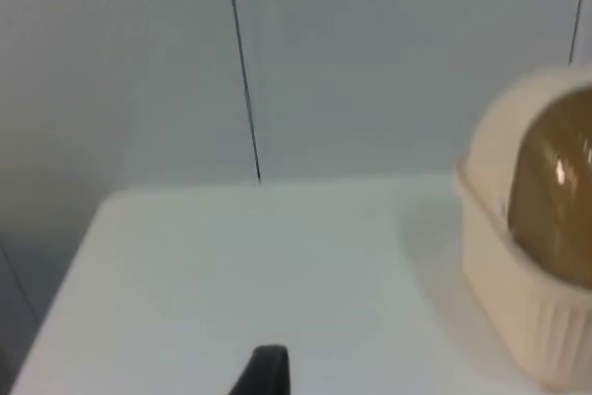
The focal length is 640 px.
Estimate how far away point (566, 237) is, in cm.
50.9
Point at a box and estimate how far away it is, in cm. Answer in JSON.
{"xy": [536, 304], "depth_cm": 50.9}
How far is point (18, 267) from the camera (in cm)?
97.8
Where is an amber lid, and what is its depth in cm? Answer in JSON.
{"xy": [584, 192], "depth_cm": 50.0}
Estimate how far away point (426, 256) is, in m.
0.724
